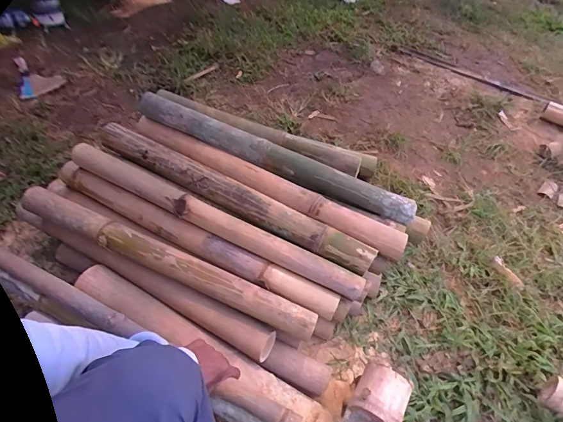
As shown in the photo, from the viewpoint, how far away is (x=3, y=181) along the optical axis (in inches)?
42.83

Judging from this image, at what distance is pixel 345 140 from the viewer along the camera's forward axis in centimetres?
133.7

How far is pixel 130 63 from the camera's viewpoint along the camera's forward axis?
1.64 meters

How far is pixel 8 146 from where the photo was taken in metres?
1.19

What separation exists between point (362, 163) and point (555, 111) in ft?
3.03

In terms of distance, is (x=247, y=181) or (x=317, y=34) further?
(x=317, y=34)

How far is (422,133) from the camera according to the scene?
4.746ft

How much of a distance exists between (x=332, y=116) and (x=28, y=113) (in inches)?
43.22

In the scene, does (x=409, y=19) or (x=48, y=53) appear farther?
(x=409, y=19)

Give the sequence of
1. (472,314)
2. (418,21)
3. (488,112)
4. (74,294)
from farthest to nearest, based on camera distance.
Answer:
(418,21)
(488,112)
(472,314)
(74,294)

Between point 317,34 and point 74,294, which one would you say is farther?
point 317,34

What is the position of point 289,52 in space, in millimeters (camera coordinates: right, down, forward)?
(36, -742, 1722)

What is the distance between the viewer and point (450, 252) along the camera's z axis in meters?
1.06

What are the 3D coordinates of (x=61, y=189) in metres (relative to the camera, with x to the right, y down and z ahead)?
(-0.530, -0.052, 0.887)

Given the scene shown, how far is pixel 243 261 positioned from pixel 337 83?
3.404ft

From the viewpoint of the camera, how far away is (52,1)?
1.79 meters

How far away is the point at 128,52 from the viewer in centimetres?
170.4

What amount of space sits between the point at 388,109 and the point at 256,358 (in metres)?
1.13

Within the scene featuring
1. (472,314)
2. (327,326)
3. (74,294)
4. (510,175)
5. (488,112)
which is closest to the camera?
(74,294)

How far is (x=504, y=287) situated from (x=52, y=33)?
2.06 meters

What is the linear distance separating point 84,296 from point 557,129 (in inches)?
69.53

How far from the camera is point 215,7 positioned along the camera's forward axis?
2.03m

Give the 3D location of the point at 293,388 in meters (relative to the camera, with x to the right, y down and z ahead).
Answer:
(0.023, 0.350, 0.727)
